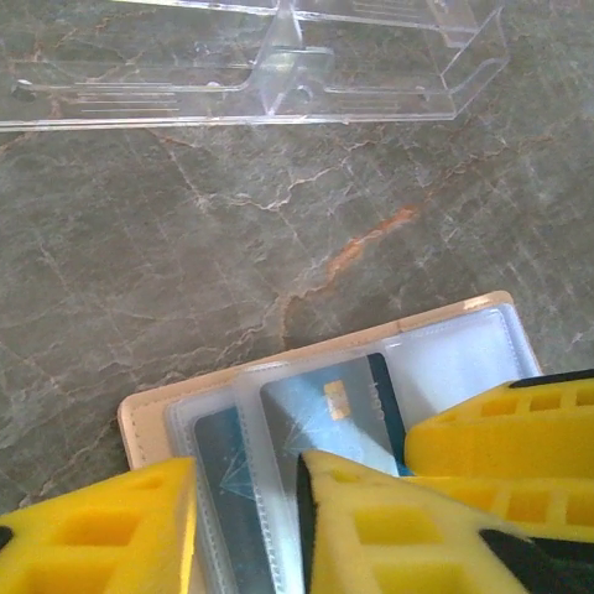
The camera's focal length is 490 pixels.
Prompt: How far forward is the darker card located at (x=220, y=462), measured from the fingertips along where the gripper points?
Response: 0.03m

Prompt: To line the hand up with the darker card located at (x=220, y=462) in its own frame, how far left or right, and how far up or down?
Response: left by 0.01m, down by 0.02m

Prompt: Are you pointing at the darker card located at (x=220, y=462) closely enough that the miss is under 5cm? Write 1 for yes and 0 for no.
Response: 1

